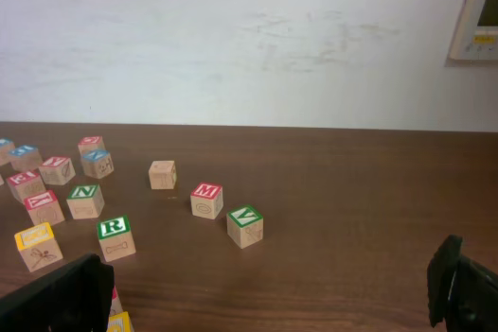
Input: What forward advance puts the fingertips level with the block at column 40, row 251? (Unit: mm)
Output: 165 mm
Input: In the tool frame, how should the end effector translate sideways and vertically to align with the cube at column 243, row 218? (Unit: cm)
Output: Left 1.4 cm, down 12.3 cm
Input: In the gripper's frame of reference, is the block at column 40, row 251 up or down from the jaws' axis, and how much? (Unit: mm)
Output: Down 137 mm
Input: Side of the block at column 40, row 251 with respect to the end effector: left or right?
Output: Left
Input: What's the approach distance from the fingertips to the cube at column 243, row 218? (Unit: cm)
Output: 20.3 cm
